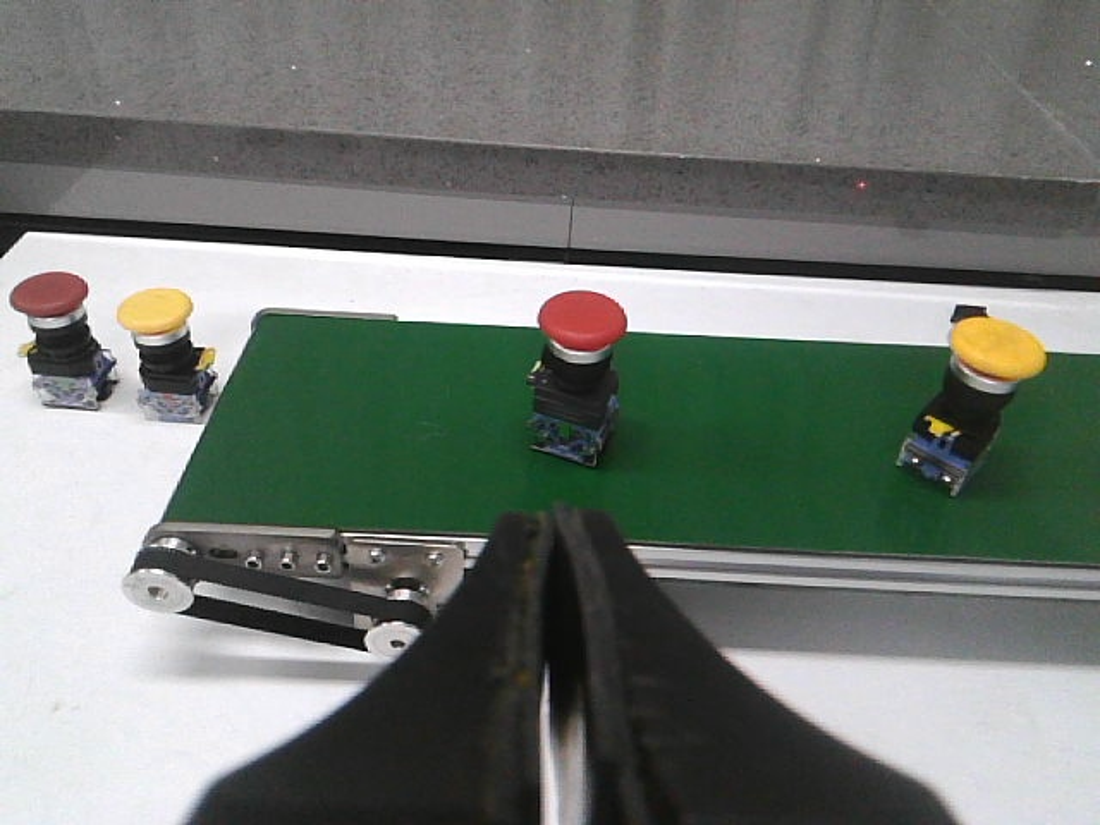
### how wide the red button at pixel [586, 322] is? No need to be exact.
approximately 4 centimetres

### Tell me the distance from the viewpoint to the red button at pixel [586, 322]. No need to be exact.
approximately 35 centimetres

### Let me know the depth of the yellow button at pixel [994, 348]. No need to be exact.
approximately 35 centimetres

